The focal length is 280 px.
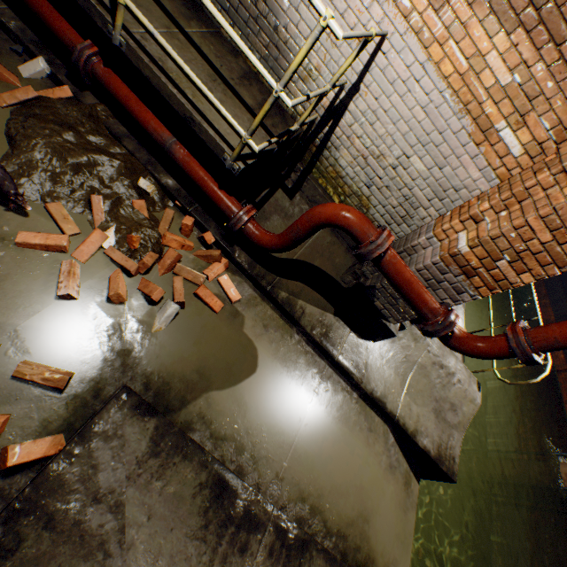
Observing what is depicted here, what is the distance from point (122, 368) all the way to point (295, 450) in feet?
6.17

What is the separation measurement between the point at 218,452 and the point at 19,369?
162 centimetres

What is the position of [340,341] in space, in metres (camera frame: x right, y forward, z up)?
(0.76, 3.75, -0.77)

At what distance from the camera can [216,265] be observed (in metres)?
3.13

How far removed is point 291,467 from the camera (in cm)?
285

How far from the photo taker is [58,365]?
6.82ft

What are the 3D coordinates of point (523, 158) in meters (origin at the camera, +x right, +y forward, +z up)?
(2.29, 2.71, 1.20)

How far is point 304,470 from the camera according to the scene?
9.55 ft

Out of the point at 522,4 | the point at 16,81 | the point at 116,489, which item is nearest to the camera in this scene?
the point at 116,489

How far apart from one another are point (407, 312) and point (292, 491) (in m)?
2.38

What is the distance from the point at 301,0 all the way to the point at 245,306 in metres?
3.11

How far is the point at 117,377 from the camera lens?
2.26 meters

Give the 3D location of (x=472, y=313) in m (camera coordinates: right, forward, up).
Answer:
(12.80, 19.19, -2.01)

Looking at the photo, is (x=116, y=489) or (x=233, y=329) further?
(x=233, y=329)

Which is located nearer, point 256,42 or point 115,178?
point 115,178

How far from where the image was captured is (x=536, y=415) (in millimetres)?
12648

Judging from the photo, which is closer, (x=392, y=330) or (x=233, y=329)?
(x=233, y=329)

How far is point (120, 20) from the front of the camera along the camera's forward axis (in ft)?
7.33

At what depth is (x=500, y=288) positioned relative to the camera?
2.90m

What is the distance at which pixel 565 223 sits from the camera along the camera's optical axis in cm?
234

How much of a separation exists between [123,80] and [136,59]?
478 mm

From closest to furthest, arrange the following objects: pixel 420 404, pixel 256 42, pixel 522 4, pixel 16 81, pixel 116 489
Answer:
pixel 116 489 < pixel 522 4 < pixel 16 81 < pixel 256 42 < pixel 420 404

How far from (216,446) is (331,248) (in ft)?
8.99
